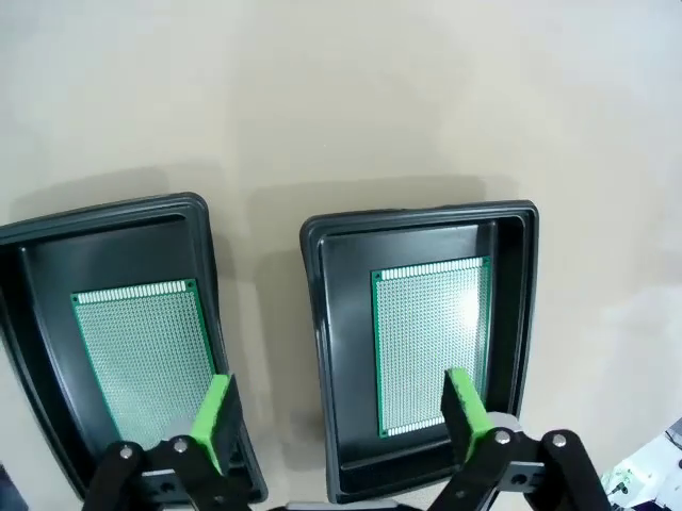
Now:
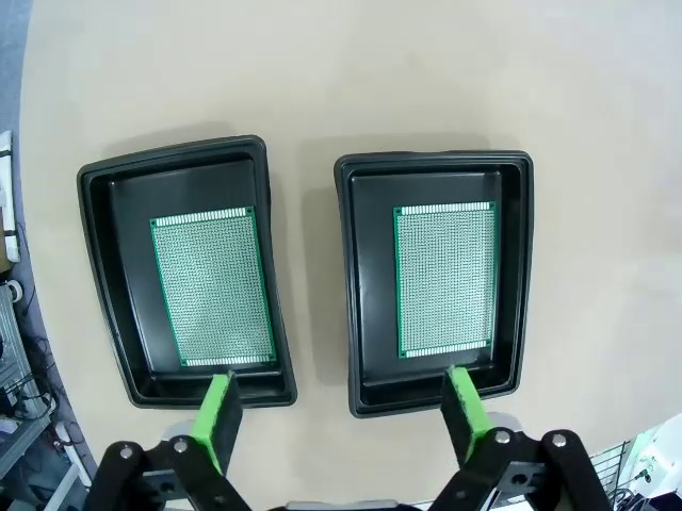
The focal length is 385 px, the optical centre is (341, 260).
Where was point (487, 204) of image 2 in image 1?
[480, 261]
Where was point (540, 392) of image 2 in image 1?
hidden
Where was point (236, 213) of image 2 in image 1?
[173, 288]
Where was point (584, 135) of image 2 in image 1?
[584, 170]
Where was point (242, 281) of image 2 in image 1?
[187, 365]
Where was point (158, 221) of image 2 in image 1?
[80, 298]
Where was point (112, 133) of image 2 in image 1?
[21, 184]
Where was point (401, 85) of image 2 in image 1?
[380, 117]
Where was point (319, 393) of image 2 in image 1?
[290, 482]
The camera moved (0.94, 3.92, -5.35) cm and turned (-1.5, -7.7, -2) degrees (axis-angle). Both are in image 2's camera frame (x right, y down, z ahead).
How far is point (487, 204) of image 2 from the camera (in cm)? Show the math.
In image 1: (480, 261)
Lens distortion: too large to triangulate
Estimated depth ≈ 27.5 cm
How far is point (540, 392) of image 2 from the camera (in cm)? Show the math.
In image 1: hidden, so can't triangulate
Estimated depth ≈ 32.5 cm
